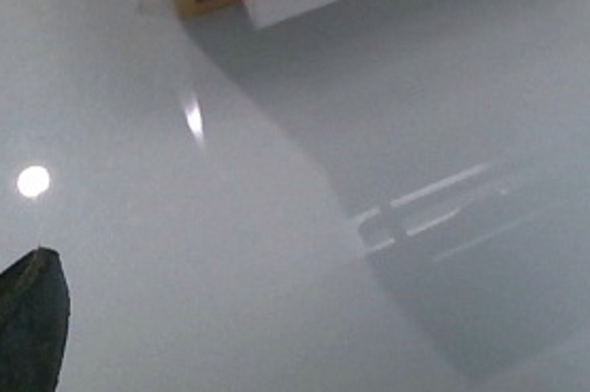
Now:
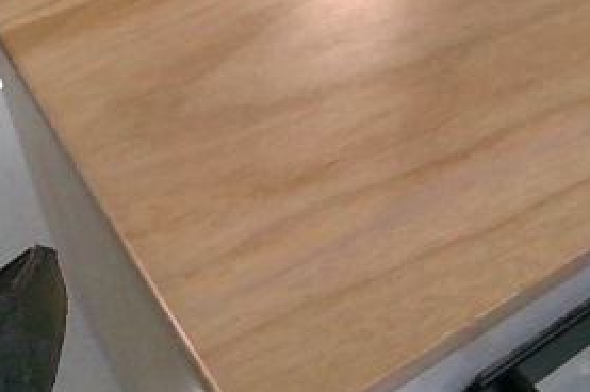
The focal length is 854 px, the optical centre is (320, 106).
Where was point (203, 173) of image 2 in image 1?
out of view
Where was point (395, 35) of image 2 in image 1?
out of view
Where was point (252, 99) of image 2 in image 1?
out of view
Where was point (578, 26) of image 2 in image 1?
out of view
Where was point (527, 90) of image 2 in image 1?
out of view
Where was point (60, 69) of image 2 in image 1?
out of view
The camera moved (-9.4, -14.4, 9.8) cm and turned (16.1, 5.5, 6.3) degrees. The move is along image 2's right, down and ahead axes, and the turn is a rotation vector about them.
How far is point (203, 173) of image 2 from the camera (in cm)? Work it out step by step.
Match in image 1: out of view, so can't triangulate
Depth by eye ≈ 29.1 cm
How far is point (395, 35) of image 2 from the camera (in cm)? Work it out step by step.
Match in image 1: out of view, so can't triangulate
Depth by eye ≈ 35.3 cm
